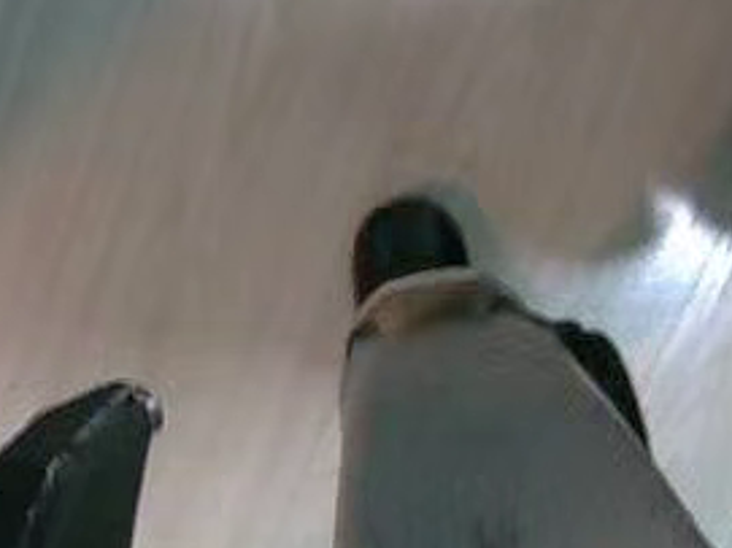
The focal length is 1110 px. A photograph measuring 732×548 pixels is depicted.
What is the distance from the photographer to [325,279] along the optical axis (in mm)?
622

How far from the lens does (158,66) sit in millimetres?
604

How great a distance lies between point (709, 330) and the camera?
0.631 metres

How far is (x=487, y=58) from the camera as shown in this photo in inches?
23.71

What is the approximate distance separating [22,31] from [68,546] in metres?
0.564

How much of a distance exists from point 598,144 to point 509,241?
0.074 meters

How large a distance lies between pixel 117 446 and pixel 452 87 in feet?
1.710

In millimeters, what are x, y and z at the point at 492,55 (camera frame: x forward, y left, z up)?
(602, -70, 120)

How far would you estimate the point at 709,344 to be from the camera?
63.2 cm

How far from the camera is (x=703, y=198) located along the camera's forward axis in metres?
0.616

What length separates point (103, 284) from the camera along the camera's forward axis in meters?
0.623

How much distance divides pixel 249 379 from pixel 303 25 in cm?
20.1

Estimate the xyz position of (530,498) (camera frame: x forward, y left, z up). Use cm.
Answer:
(16.4, -2.5, -3.3)

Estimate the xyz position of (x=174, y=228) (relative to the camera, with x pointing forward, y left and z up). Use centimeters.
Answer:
(61.8, 10.7, 2.6)

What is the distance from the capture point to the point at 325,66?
60.3 cm

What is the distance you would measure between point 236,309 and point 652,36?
0.277 m

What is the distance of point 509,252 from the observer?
0.621 metres

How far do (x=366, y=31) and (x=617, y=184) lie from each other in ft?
0.540
